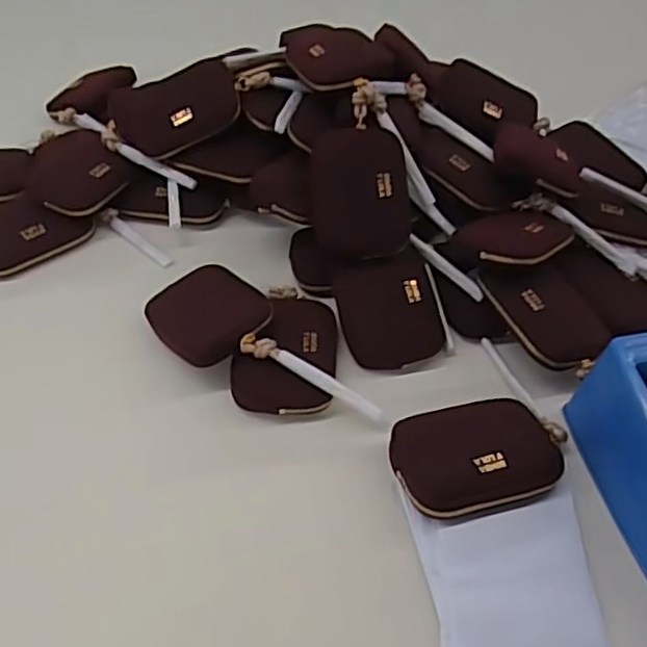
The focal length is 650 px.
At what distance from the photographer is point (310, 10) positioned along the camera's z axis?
1.266 metres

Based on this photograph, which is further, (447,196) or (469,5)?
(469,5)

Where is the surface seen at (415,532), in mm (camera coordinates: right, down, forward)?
(64, 145, 452)

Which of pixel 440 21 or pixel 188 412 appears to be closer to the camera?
pixel 188 412

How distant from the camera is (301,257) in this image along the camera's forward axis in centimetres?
62.6

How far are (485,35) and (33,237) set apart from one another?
3.709ft

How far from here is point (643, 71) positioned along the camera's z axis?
129.1 cm

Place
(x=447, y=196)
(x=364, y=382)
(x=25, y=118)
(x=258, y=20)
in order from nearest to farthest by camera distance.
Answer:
(x=364, y=382)
(x=447, y=196)
(x=25, y=118)
(x=258, y=20)

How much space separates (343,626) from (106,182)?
47.4 cm

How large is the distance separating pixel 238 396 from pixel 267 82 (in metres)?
0.335

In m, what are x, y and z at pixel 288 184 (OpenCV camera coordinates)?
(-0.032, -0.128, 0.600)

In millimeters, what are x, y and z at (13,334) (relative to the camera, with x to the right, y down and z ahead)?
(-269, 9, 564)

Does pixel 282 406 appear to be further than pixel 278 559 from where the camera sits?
Yes

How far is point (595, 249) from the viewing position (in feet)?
1.995

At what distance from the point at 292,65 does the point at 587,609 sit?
53.6cm

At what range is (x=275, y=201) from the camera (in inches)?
23.69

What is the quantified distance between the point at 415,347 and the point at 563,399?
0.126 m

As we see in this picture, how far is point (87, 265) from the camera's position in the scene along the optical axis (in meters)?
0.640

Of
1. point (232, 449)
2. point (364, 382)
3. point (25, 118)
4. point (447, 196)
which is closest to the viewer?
point (232, 449)

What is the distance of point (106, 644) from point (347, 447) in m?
0.212

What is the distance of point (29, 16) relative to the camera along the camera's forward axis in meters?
1.173

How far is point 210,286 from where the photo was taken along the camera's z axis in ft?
1.864

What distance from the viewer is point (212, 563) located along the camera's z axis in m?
0.455
